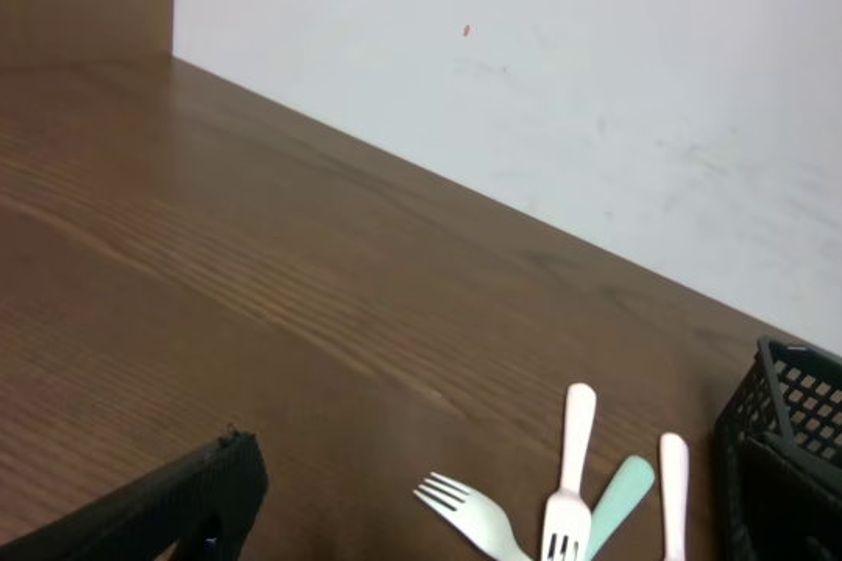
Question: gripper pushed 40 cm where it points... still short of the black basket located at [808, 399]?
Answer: No.

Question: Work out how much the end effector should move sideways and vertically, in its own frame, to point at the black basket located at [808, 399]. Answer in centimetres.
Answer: Right: 23.8 cm; down: 17.7 cm.

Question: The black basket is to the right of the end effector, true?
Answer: Yes.

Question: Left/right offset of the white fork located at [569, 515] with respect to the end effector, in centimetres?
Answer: Right: 4.5 cm.

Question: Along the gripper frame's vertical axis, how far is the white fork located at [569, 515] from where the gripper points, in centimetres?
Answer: Down: 18.5 cm.

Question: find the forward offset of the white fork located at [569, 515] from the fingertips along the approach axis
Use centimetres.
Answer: 13.8 cm.

